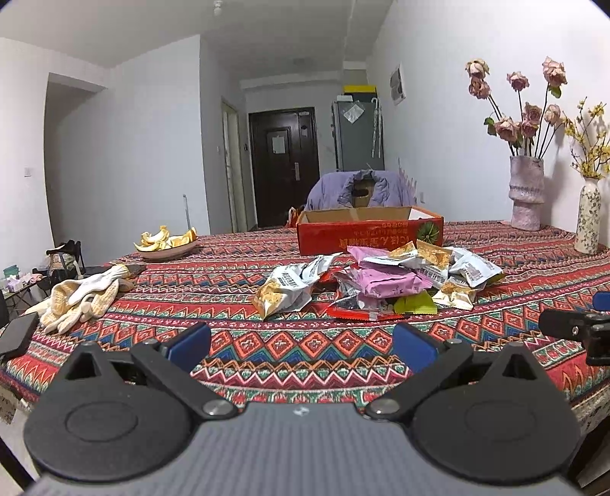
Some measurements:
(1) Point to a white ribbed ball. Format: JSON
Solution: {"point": null}
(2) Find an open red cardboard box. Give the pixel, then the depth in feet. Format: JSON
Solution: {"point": [370, 229], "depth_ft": 1.9}
